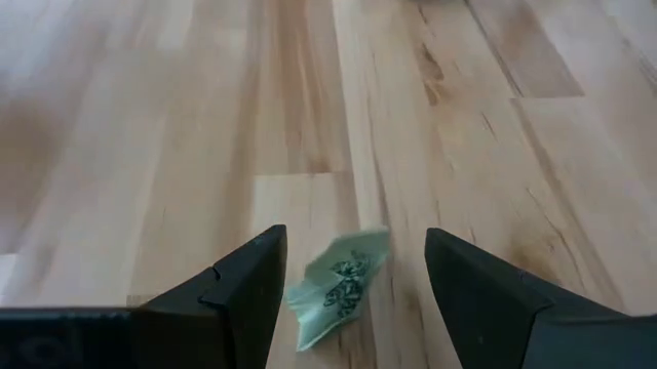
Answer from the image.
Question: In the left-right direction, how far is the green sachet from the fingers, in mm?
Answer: Left: 12 millimetres

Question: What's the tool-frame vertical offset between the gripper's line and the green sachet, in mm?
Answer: Down: 23 millimetres

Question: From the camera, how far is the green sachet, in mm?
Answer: About 119 millimetres

